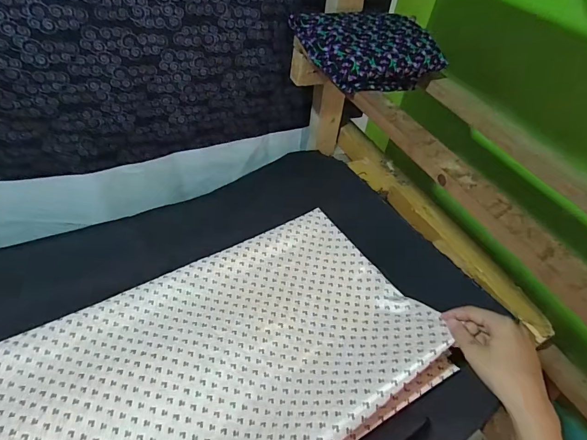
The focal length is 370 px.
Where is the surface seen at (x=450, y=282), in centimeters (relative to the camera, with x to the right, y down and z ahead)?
(25.0, 9.9, 57.7)

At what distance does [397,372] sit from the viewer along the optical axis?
0.40 meters

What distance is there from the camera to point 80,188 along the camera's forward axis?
71.6 centimetres

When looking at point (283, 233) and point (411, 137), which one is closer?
point (411, 137)

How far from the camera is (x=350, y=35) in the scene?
54.1 cm

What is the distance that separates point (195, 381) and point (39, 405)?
16.2cm

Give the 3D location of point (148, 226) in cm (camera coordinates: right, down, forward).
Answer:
(-22.7, 0.9, 58.4)

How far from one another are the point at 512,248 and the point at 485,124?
0.23m

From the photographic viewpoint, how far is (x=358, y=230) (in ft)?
2.20

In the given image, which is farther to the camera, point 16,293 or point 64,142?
point 64,142

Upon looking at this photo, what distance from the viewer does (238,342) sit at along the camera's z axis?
47.6 cm

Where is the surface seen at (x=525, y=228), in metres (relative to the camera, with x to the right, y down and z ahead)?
(0.237, 0.008, 0.368)

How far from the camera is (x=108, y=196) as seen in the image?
0.74 m

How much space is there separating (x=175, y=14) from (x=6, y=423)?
0.58 metres

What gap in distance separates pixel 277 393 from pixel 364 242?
0.31 meters

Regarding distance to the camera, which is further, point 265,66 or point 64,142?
point 265,66

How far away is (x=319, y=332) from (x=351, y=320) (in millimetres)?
47

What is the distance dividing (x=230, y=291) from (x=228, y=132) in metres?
0.39

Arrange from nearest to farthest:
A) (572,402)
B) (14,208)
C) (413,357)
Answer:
(413,357) → (572,402) → (14,208)

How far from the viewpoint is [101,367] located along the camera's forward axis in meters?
0.45

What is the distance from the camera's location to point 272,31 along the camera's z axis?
0.68 meters

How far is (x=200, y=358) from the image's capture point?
458 millimetres

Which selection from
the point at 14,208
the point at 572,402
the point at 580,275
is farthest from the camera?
the point at 14,208
